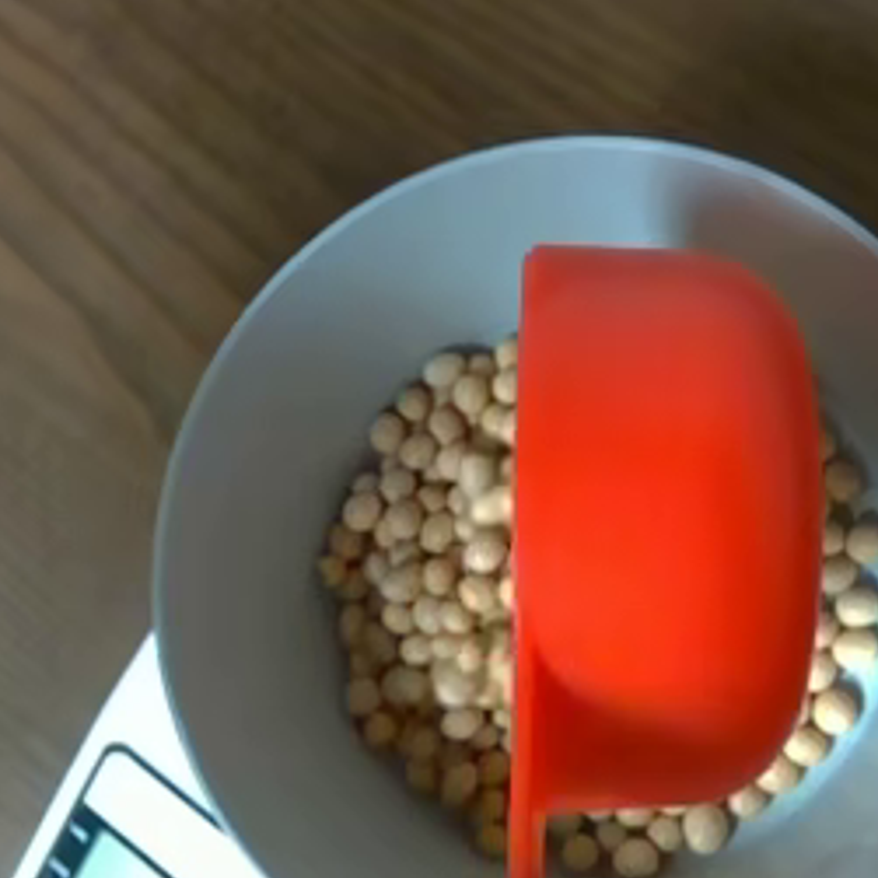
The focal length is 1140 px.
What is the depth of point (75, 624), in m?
0.268
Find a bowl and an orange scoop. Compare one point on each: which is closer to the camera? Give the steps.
Bowl: at (397, 285), depth ≈ 17.3 cm
Orange scoop: at (669, 452), depth ≈ 9.9 cm
Depths: 9.9 < 17.3
Answer: orange scoop
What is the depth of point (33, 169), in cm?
27.3
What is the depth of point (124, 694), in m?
0.239
